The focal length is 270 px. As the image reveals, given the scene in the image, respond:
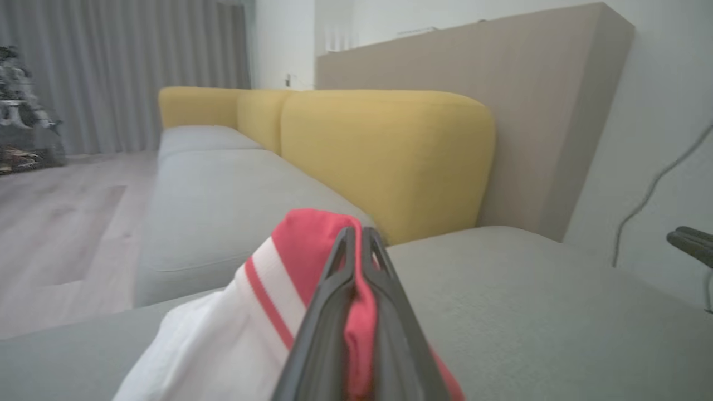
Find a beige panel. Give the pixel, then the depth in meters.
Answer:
[535,111], 0.707 meters

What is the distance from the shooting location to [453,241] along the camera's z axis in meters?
0.588

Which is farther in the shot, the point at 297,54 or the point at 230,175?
the point at 297,54

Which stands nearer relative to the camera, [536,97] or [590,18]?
[590,18]

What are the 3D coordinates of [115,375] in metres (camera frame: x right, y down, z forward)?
(-0.245, 0.165, 0.262)

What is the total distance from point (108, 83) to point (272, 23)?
1.834 metres

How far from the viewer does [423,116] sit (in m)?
0.665

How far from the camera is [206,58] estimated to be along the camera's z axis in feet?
9.833

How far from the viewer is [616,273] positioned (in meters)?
0.501

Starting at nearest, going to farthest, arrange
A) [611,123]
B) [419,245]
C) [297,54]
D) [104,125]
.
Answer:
[419,245] → [611,123] → [297,54] → [104,125]

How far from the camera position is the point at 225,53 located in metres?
3.074

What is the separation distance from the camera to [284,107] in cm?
145.6

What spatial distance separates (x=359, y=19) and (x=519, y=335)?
6.523 feet

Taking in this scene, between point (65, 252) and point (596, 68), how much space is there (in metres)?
1.940

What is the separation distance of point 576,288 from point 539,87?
52.4 cm

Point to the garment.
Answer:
(312, 239)

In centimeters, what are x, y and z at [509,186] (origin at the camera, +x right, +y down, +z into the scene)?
(44.9, -7.8, 79.2)

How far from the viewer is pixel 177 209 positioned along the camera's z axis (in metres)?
0.696

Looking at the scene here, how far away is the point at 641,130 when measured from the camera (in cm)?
69.3
